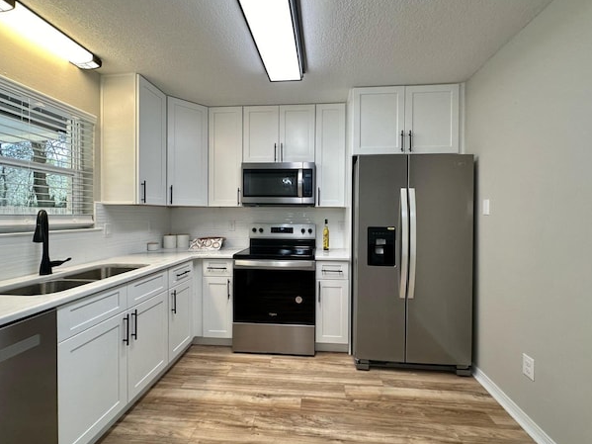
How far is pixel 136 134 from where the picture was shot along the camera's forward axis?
2336 millimetres

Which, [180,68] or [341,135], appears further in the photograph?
[341,135]

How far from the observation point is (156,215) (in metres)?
3.11

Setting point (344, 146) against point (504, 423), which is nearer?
point (504, 423)

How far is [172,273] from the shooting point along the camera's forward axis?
2289 millimetres

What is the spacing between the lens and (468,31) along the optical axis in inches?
68.1

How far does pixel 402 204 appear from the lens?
224 centimetres

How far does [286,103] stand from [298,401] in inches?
108

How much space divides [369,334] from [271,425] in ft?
3.40

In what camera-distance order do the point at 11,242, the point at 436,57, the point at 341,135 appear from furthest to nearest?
the point at 341,135
the point at 436,57
the point at 11,242

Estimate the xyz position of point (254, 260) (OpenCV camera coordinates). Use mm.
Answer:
(-391, 362, 2598)

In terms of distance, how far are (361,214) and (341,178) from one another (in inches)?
28.7

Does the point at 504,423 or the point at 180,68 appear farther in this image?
the point at 180,68

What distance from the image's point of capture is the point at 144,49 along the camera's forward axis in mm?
1968

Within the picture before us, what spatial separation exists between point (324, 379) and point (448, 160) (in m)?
2.05

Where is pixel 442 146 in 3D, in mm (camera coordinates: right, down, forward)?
(1338, -688, 2472)

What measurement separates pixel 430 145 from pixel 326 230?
4.34 feet

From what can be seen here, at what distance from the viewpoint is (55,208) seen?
1.97m

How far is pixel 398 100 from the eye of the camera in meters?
2.48

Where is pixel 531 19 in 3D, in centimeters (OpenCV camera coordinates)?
(143, -124, 163)

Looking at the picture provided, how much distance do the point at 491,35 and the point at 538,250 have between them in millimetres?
1424

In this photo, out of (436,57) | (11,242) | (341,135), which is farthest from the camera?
(341,135)

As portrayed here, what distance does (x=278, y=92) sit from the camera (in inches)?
105
